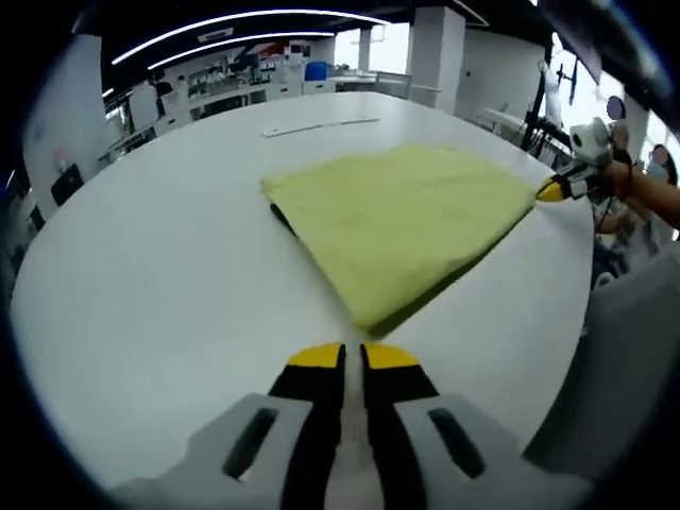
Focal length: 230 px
camera distance the spot at (239,71) minus the spot at (264,221) (centimeters): 347.8
camera distance the spot at (204,83) minus the spot at (322,98) (centimeters): 220.3
camera distance the spot at (515,126) minus the spot at (336,139) (centimeters): 104.4
distance camera to the spot at (330,368) (centimeters): 8.6
direct distance the spot at (204,83)–the spot at (239,71) (centimeters): 116.8
the spot at (322,98) / the spot at (264,221) distance (centimeters): 83.0
